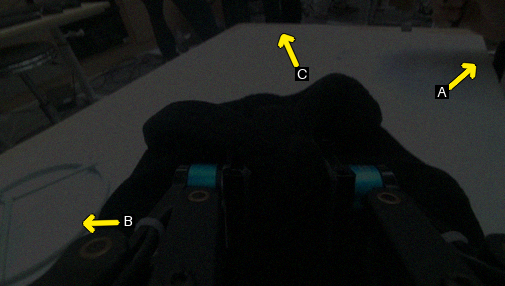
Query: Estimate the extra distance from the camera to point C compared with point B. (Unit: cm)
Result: ~36.1 cm
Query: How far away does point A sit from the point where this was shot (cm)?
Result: ~38.2 cm
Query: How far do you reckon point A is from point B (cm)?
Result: ~53.5 cm
